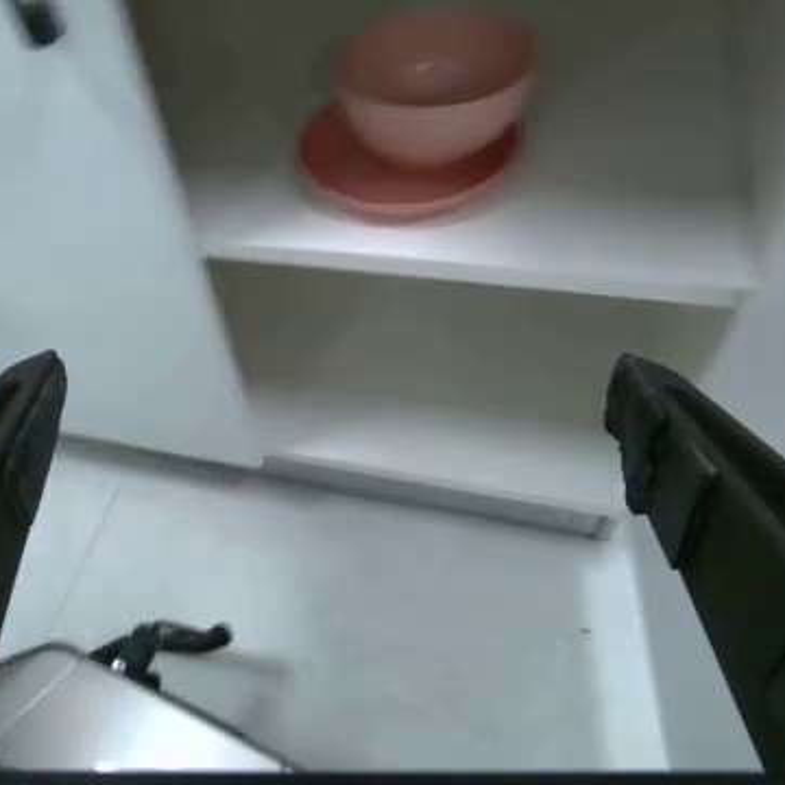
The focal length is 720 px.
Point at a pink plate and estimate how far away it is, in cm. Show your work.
Pixel: (384, 192)
Opposite edges: (300, 155), (500, 176)
Apparent size = √((500 - 300)² + (176 - 155)²) = 201 px
Physical size ≈ 15.0 cm
Distance = focal length × physical size / apparent size = 720 × 15.0 / 201 = 53.7 cm
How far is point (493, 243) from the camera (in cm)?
47.8
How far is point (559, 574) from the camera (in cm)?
73.7
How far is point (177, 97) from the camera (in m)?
0.634
